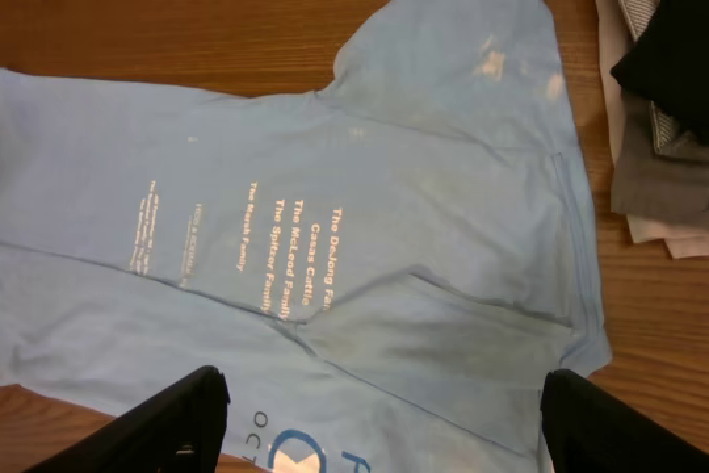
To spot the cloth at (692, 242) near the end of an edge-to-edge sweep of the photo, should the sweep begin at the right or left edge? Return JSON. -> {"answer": "left"}
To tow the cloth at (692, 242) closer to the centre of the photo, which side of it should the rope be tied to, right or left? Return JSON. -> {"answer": "left"}
